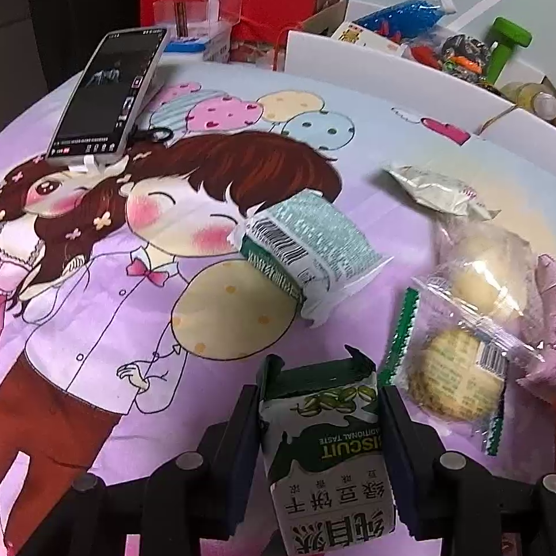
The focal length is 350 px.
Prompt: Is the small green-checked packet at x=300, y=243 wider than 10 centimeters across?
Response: No.

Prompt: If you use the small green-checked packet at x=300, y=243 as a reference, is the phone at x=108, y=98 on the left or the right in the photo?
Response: Left.

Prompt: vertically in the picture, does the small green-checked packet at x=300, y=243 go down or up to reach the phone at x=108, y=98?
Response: Up.

